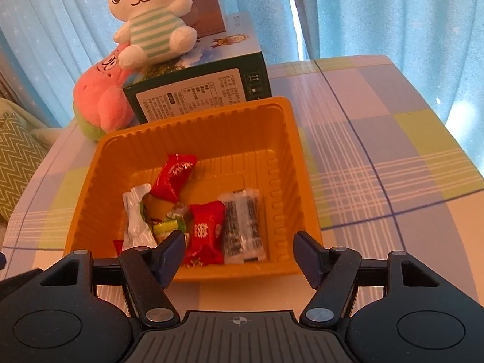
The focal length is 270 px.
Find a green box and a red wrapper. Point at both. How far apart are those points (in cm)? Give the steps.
Green box: pixel (222, 70), depth: about 34.2 cm
Red wrapper: pixel (176, 171), depth: about 33.9 cm
Difference across the image: about 14.3 cm
Depth difference = 34.2 - 33.9 = 0.3 cm
Straight-line distance = sqrt(difference across the image^2 + depth difference^2) = sqrt(14.3^2 + 0.3^2) = 14.3 cm
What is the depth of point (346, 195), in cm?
30.3
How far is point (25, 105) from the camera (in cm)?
106.7
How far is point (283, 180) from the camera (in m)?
0.31
